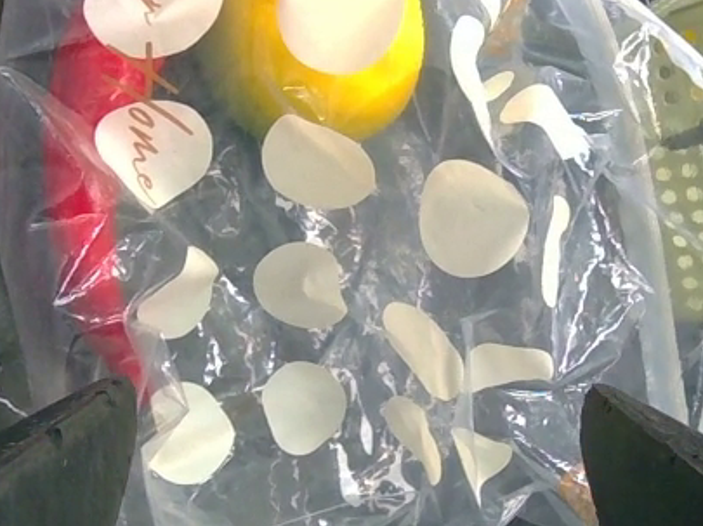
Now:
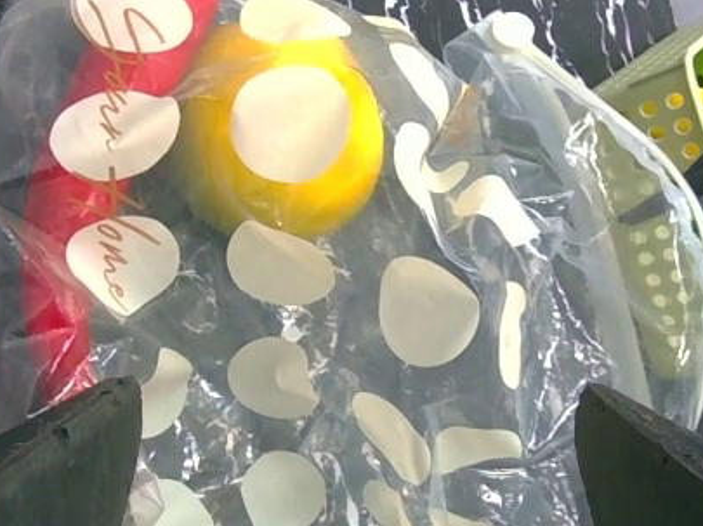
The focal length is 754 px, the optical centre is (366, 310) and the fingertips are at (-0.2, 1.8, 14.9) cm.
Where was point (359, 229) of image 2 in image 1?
[386, 142]
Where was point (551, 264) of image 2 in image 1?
[594, 183]
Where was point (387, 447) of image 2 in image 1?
[417, 361]
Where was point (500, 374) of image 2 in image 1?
[540, 290]
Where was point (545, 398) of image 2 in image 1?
[579, 322]
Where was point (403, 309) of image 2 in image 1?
[445, 216]
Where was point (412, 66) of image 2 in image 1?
out of view
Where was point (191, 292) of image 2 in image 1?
[216, 194]
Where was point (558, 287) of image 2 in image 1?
[599, 207]
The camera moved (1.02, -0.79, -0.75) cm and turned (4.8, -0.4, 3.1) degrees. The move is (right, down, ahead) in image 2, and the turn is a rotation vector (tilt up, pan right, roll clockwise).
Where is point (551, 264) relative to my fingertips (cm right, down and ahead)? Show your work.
In image 1: (594, 183)
Lens distortion: small
With the camera's turn undone = (594, 183) rotated by (-4.8, 0.4, -3.1) degrees = (592, 235)
Parallax in x = 592 − 551 = 41 px
Pixels from centre = 592 − 366 = 226 px
Depth = (focal length × move right − pixels from centre × move ahead) ÷ parallax = (754 × 1.02 − 226 × (-0.75)) ÷ 41 = (769.08 − (-169.5)) ÷ 41 = 938.58 ÷ 41 = 22.9 cm
Right of the camera = (x − centre x) × depth ÷ focal length = (551 − 366) × 22.9 ÷ 754 = 5.6 cm
Down from the camera = (y − centre y) × depth ÷ focal length = (264 − 310) × 22.9 ÷ 754 = -1.4 cm
Offset = (right, down, depth) − fingertips = (5.6, -1.4, 22.9) − (-0.2, 1.8, 14.9) = (5.8, -3.2, 8.0) cm
Between the fingers? no
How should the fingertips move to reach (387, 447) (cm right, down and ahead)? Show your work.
In image 1: (417, 361)
Lens distortion: small
With the camera's turn undone = (417, 361) rotated by (-4.8, 0.4, -3.1) degrees = (427, 422)
Parallax in x = 427 − 387 = 40 px
Pixels from centre = 427 − 366 = 61 px
Depth = (focal length × move right − pixels from centre × move ahead) ÷ parallax = (754 × 1.02 − 61 × (-0.75)) ÷ 40 = (769.08 − (-45.75)) ÷ 40 = 814.83 ÷ 40 = 20.4 cm
Right of the camera = (x − centre x) × depth ÷ focal length = (387 − 366) × 20.4 ÷ 754 = 0.6 cm
Down from the camera = (y − centre y) × depth ÷ focal length = (447 − 310) × 20.4 ÷ 754 = 3.7 cm
Offset = (right, down, depth) − fingertips = (0.6, 3.7, 20.4) − (-0.2, 1.8, 14.9) = (0.8, 1.9, 5.5) cm
Between the fingers? no
